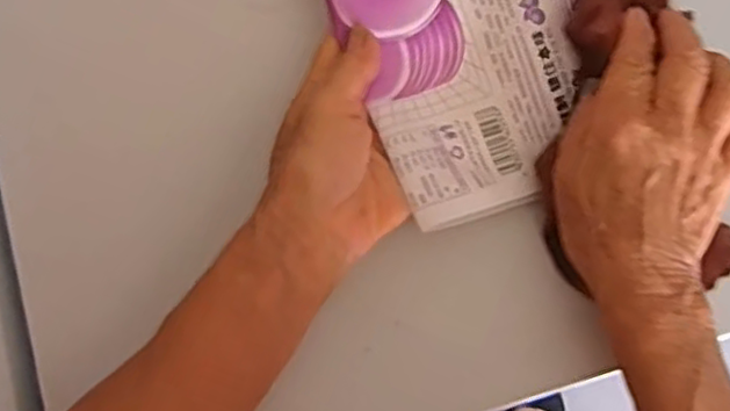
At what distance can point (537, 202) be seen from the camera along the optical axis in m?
0.38

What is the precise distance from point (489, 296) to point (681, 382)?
97 millimetres

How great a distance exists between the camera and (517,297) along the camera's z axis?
38.4 cm

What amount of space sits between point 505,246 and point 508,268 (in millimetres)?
11

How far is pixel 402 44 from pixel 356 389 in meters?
0.17

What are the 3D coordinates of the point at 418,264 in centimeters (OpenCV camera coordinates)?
(2.7, 2.9, 38.9)

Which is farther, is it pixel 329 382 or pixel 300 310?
pixel 329 382

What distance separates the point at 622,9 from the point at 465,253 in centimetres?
14.5

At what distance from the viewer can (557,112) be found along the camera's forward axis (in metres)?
0.40

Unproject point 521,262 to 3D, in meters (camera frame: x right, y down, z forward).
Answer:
(0.078, 0.028, 0.387)

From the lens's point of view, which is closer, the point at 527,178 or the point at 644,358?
the point at 644,358

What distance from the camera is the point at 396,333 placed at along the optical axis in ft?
1.26

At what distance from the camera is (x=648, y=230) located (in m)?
0.34

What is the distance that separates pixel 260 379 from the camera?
349mm

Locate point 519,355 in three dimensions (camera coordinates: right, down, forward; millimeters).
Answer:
(75, 73, 380)

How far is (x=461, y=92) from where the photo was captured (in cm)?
39.2

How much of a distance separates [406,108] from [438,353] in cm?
12.0

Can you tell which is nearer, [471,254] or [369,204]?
[369,204]

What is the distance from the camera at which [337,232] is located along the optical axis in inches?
13.52

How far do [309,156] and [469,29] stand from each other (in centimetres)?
11.5

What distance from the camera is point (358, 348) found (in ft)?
1.26
